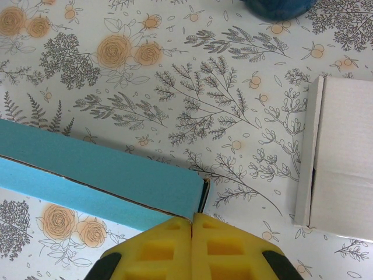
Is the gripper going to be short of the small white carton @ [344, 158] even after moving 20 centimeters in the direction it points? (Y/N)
N
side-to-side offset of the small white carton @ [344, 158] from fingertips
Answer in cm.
12.6 centimeters right
